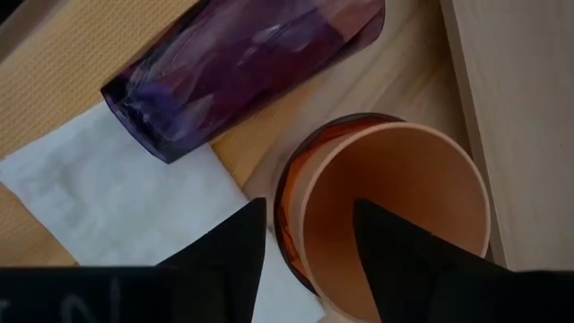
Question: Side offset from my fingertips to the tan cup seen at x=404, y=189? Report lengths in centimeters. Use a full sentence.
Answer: The TCP must translate sideways to align with the tan cup seen at x=404, y=189, by 4.9 centimeters to the right.

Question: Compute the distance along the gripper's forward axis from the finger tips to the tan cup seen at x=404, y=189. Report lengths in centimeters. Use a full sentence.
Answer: The approach-axis offset between the TCP and the tan cup seen at x=404, y=189 is 3.9 centimeters.

